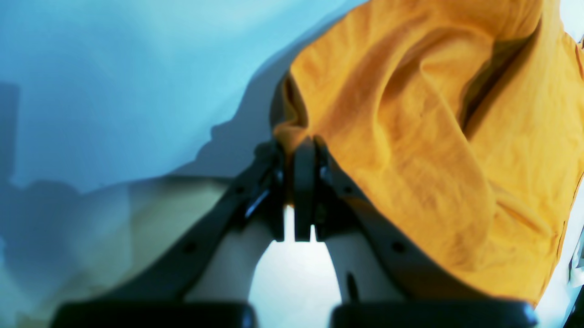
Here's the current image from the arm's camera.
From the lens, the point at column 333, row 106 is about 14.9 cm away.
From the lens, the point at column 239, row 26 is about 12.9 cm away.
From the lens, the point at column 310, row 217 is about 9.7 cm away.
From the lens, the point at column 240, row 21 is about 12.9 cm away.
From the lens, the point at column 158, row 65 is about 11.6 cm away.
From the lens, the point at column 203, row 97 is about 12.7 cm away.
